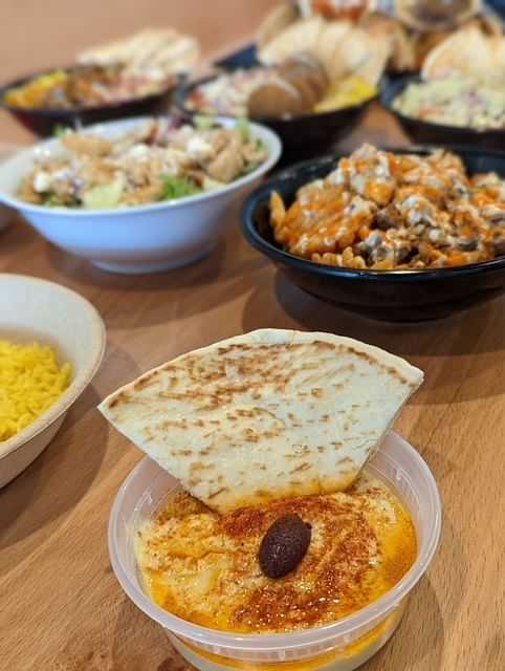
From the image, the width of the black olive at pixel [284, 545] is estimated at 1.6 cm.
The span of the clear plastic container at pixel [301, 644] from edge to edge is 10.8 cm.
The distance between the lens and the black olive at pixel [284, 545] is 37.6 cm.
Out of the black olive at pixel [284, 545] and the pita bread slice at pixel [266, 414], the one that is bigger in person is the pita bread slice.
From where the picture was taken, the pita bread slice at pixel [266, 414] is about 40.2 cm away.
